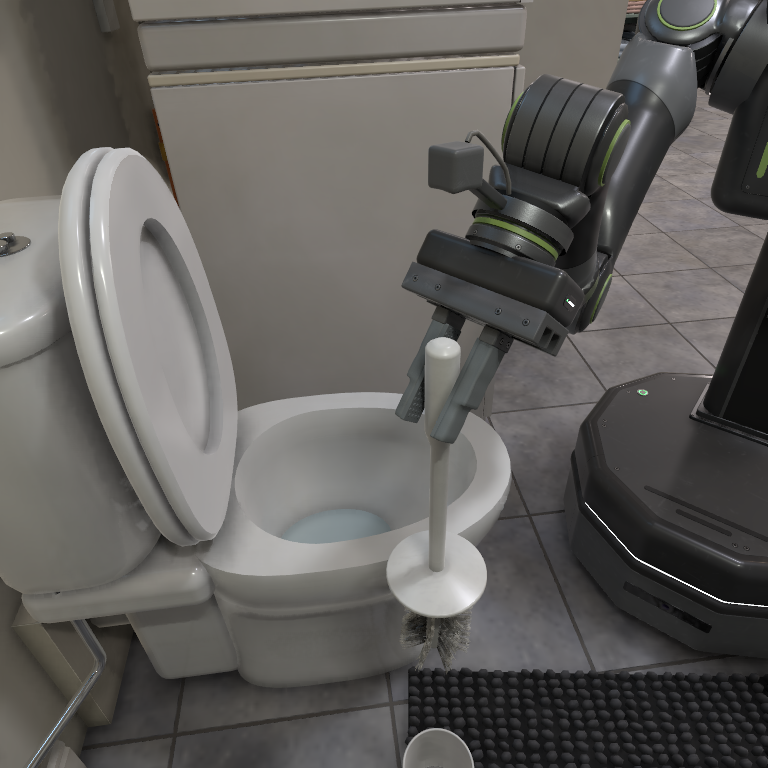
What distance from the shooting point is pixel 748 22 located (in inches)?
24.87

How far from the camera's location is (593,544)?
1.066m

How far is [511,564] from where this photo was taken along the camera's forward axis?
1.166m

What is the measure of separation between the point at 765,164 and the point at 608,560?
675mm

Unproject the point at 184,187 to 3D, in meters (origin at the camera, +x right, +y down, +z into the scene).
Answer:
(-0.352, -0.347, 1.022)

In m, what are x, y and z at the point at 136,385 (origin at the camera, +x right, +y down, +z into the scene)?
(-0.222, 0.001, 0.518)

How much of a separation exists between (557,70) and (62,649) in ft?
6.539

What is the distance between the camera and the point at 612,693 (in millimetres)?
942

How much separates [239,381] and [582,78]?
1.496m

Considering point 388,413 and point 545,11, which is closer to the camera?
point 388,413

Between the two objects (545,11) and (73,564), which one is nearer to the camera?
(73,564)

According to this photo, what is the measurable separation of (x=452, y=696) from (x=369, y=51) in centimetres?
106.3

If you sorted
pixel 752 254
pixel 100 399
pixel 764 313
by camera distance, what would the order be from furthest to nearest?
pixel 752 254
pixel 764 313
pixel 100 399

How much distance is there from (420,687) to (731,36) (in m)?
1.010

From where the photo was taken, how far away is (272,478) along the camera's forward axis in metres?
0.948

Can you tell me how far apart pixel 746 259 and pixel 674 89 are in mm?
1917

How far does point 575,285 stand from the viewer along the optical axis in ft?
1.201

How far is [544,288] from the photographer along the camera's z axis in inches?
13.93

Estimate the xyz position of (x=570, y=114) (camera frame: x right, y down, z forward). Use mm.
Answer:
(115, -166, 356)

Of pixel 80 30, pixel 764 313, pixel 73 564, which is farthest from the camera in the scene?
pixel 80 30

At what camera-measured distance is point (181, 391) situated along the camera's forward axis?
703 millimetres

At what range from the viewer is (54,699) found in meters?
0.853

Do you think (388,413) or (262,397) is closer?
(388,413)
